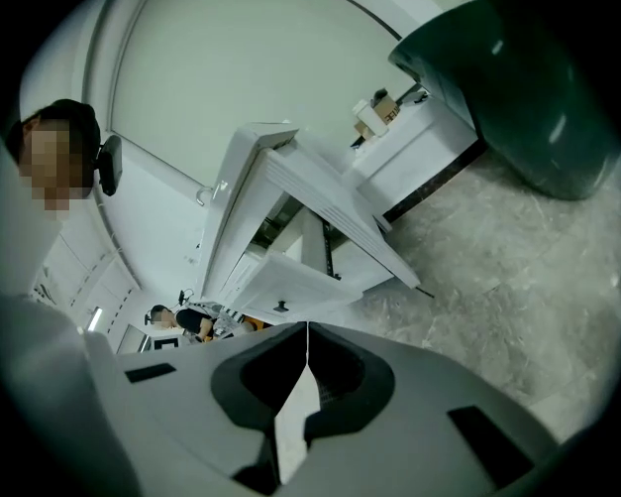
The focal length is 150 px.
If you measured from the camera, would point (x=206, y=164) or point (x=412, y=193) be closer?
point (x=412, y=193)
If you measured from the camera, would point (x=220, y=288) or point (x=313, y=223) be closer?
point (x=313, y=223)
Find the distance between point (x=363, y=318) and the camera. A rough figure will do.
approximately 69 centimeters
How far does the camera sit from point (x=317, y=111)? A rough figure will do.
approximately 63 centimeters
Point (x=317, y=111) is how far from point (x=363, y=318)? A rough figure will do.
approximately 111 centimeters
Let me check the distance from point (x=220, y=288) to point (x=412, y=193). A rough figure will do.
approximately 114 centimeters
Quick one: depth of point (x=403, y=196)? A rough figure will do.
approximately 72 centimeters
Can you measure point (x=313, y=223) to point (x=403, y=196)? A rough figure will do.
approximately 66 centimeters
